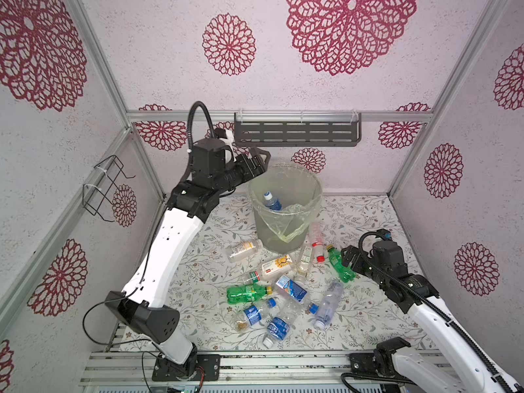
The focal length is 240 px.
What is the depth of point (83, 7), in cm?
70.5
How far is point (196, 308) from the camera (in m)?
0.874
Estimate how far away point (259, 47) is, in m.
0.786
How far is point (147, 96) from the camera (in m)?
0.901
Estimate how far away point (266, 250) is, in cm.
102.1
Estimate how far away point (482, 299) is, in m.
0.765
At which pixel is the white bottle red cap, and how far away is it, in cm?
(316, 228), 103.9 cm
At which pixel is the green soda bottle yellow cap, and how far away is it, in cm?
(252, 292), 85.3 cm
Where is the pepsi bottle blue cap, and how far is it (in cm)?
(251, 315), 80.5 cm
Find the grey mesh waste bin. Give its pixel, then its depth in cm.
(265, 239), 100.1 cm
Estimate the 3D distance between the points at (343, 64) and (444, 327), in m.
0.818
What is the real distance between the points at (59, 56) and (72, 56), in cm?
5.1
